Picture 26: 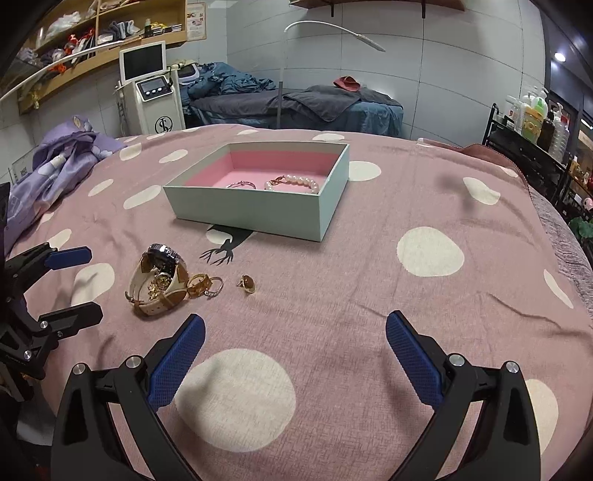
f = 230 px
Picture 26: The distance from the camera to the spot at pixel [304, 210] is 19.3 centimeters.
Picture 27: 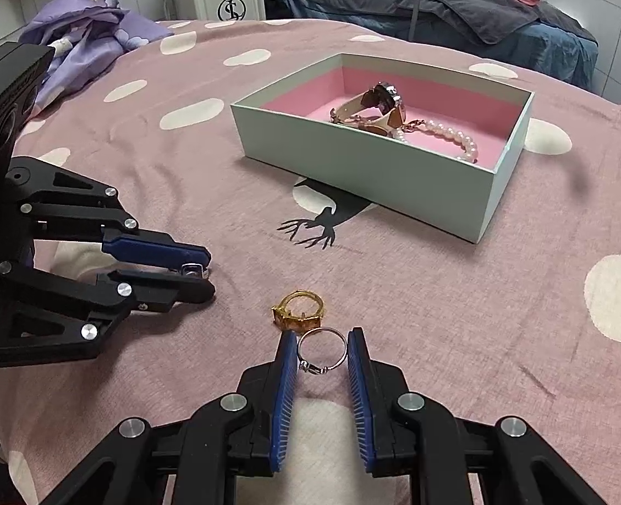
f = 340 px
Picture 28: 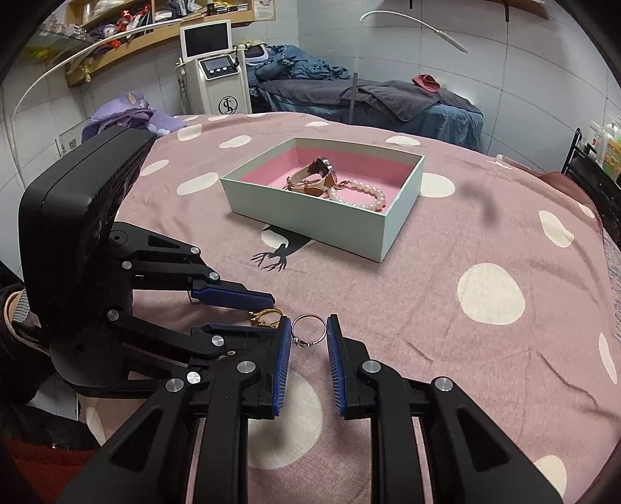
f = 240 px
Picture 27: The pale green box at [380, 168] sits 18.9 centimeters from the camera.
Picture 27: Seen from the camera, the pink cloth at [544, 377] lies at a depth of 11.4 centimeters.
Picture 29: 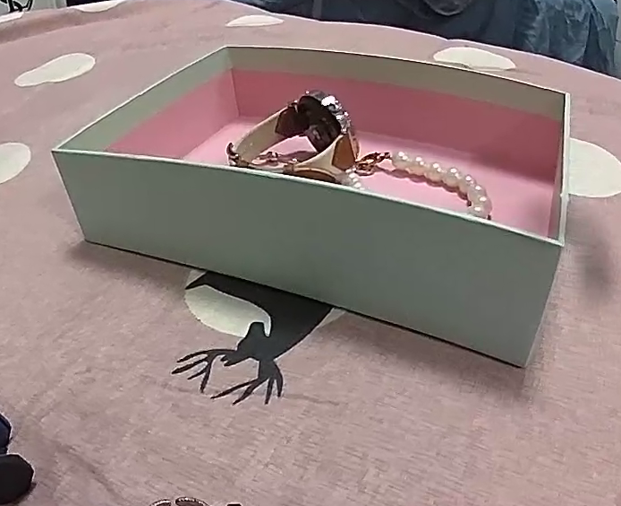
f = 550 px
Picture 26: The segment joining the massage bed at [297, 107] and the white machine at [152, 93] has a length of 102.7 centimeters.
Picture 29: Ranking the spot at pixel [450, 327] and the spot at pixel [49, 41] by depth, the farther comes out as the spot at pixel [49, 41].
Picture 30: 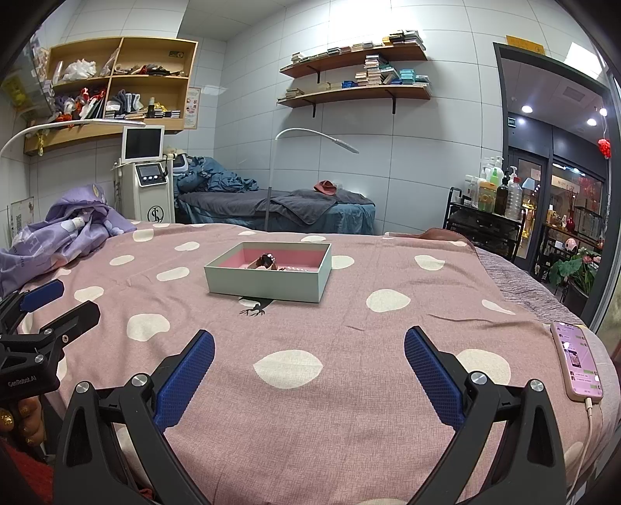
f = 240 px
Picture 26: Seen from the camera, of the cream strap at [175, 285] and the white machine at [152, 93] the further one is the white machine.
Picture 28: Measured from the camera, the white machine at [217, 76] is 105.2 centimeters away.
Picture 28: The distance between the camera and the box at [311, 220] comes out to 21.6 centimeters.
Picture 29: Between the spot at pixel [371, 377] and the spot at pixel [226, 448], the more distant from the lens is the spot at pixel [371, 377].
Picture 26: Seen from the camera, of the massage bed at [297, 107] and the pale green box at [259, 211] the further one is the massage bed.
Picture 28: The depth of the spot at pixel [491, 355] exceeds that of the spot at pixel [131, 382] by 4.4 centimeters.
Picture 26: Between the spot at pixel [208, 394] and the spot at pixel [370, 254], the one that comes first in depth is the spot at pixel [208, 394].
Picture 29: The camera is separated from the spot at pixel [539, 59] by 45.7 centimeters.
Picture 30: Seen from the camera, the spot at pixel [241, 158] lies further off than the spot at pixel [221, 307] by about 205.5 centimeters.
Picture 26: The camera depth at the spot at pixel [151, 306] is 15.0 centimeters.
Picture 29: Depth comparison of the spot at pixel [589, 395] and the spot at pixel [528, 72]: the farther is the spot at pixel [528, 72].
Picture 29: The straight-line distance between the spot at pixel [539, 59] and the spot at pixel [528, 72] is 5.9 centimeters.
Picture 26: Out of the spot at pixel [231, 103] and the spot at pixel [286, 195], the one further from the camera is the spot at pixel [231, 103].
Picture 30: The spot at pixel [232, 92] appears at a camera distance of 226.9 centimeters.
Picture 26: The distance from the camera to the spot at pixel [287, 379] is 11.6 centimeters.
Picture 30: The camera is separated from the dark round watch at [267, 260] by 46.2 centimeters.
